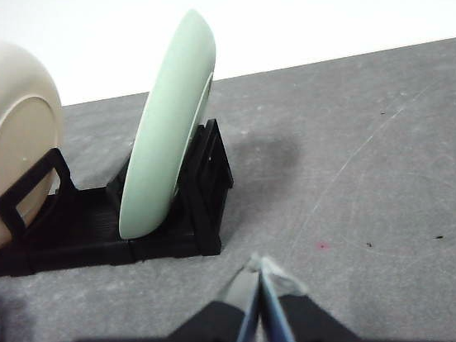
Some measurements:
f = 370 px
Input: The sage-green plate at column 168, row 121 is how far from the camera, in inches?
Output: I'd estimate 9.3 in.
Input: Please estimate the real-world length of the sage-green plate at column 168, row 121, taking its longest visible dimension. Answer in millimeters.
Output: Roughly 175 mm at its longest.
